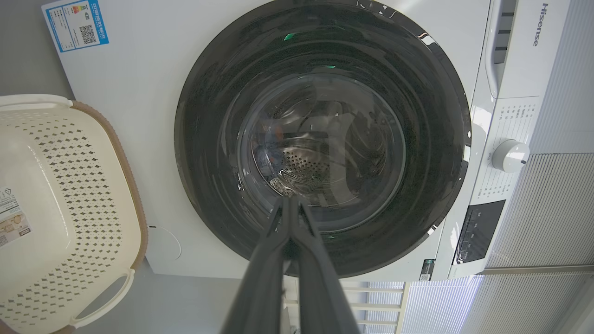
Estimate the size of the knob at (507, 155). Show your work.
Physical size ≈ 5.3 cm
Opposite edges: (494, 151), (526, 161)
Apparent size = √((526 − 494)² + (161 − 151)²) = 34 px
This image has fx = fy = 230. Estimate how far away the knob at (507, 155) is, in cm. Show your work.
Distance from the camera = focal length × physical size ÷ apparent size = 230 × 5.3 ÷ 34 = 35.9 cm
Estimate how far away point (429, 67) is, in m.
0.273
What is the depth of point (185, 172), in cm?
36.7
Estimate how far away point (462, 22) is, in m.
0.270
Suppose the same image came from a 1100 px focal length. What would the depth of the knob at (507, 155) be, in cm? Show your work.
Distance from the camera = focal length × physical size ÷ apparent size = 1100 × 5.3 ÷ 34 = 171.5 cm
